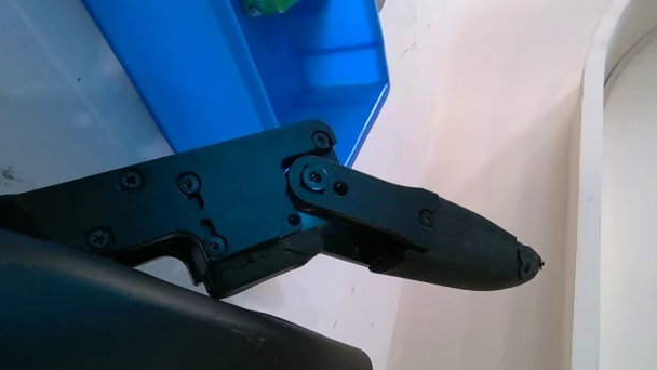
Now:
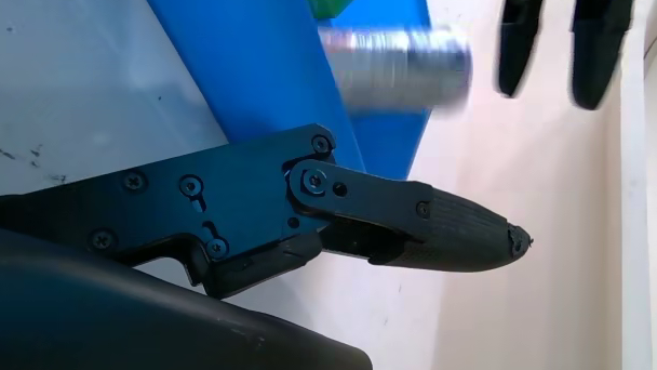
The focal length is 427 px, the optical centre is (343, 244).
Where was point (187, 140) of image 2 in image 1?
[117, 130]
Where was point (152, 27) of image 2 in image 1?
[81, 10]
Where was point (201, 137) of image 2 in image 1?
[134, 129]
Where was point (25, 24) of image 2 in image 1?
out of view
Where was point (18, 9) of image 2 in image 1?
out of view
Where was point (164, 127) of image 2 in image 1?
[91, 115]
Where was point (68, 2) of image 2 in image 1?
out of view
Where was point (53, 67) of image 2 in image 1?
out of view
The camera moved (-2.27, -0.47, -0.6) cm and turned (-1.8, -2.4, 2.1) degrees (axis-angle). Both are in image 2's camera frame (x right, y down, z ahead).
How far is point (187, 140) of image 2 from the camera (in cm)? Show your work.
Match in image 1: (117, 130)
Lens distortion: small
Corrected for the turn = (117, 130) rotated by (1.8, 2.4, -2.1) degrees = (133, 126)
Disparity in x = 133 − 187 = -54 px
Pixels from centre = 133 − 343 = -210 px
Depth = (focal length × move right − pixels from centre × move ahead) ÷ disparity = (427 × (-2.27) − (-210) × (-0.6)) ÷ (-54) = (-969.29 − 126) ÷ (-54) = -1095.29 ÷ (-54) = 20.3 cm
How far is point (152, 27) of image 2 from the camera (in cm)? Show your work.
Match in image 1: (81, 10)
Lens distortion: small
Corrected for the turn = (81, 10) rotated by (1.8, 2.4, -2.1) degrees = (92, 8)
Disparity in x = 92 − 152 = -60 px
Pixels from centre = 92 − 343 = -251 px
Depth = (focal length × move right − pixels from centre × move ahead) ÷ disparity = (427 × (-2.27) − (-251) × (-0.6)) ÷ (-60) = (-969.29 − 150.6) ÷ (-60) = -1119.89 ÷ (-60) = 18.7 cm
